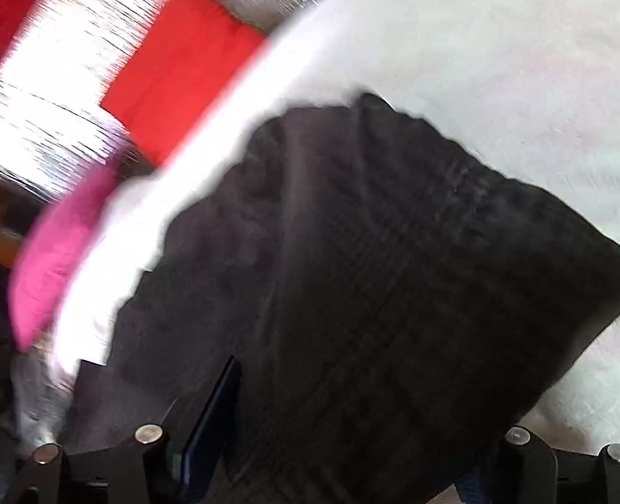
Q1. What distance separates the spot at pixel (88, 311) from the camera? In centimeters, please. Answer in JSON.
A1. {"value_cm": 67.0}

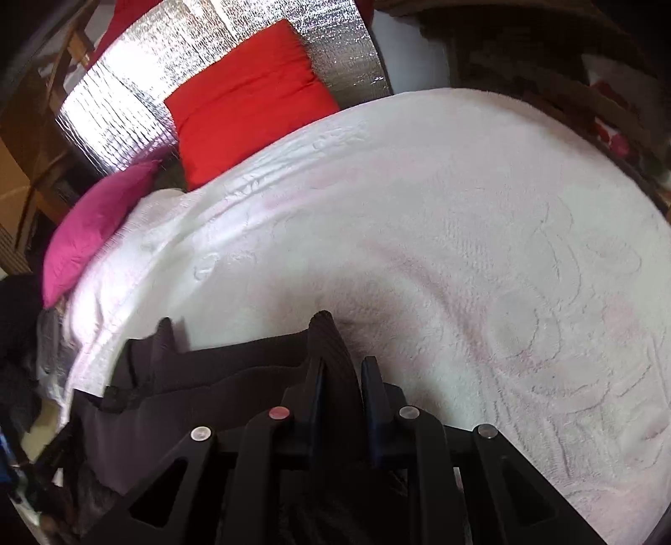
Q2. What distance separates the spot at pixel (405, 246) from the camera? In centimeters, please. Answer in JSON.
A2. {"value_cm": 17.2}

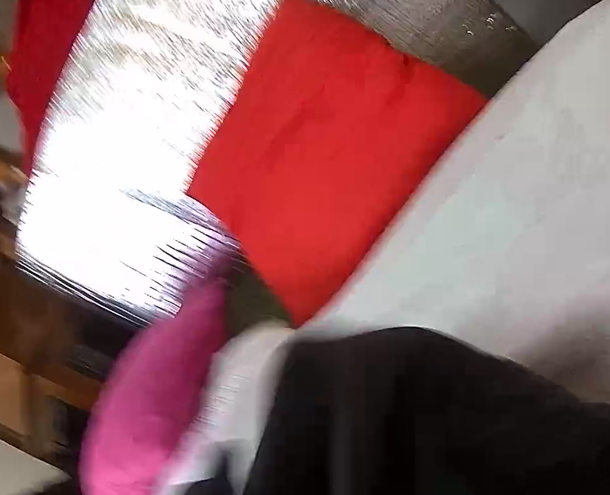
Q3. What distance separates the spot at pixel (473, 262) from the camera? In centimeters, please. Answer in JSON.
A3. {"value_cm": 23.3}

